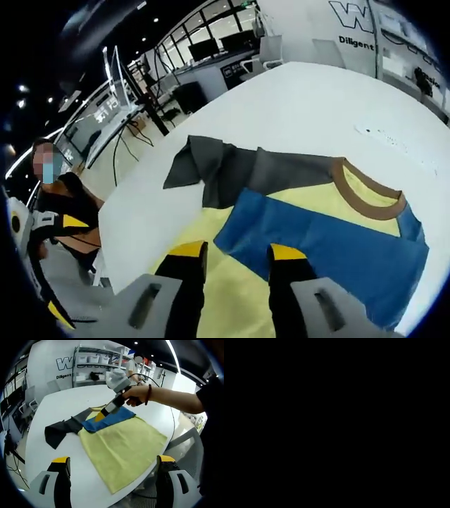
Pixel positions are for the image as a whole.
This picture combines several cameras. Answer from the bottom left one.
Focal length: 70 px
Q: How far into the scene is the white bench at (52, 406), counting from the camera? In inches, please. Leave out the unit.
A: 17
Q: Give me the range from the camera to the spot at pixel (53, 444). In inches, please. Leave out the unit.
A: 8
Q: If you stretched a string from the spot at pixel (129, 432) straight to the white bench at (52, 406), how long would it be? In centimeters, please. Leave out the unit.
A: 59
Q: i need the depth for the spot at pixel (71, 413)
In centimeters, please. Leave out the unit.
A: 39
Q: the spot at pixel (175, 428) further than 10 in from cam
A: Yes
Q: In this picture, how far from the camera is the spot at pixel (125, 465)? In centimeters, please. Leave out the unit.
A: 21
